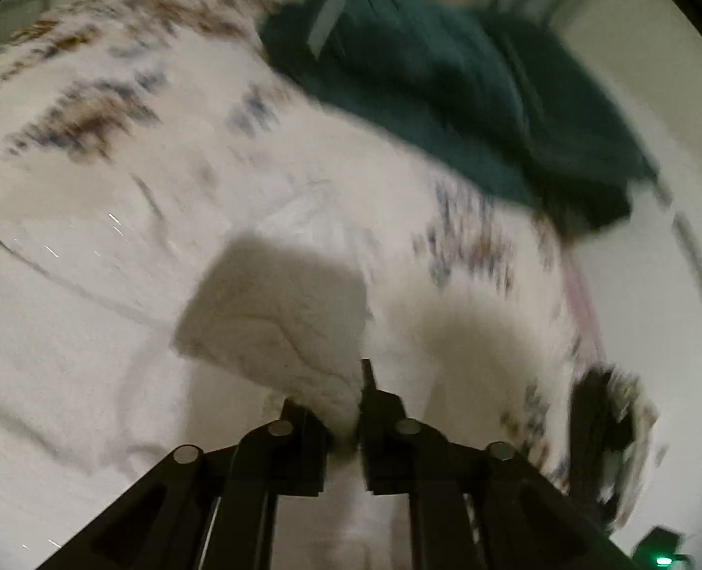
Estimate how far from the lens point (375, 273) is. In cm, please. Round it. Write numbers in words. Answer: thirty-five centimetres
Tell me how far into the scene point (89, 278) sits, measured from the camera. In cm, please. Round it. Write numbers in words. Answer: twenty centimetres
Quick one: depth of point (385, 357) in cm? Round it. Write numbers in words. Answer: thirty-one centimetres
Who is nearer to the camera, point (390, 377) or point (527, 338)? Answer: point (390, 377)
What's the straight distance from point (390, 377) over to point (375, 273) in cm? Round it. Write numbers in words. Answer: twelve centimetres
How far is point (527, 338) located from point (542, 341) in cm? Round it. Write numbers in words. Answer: five centimetres
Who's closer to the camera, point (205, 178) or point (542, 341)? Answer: point (205, 178)
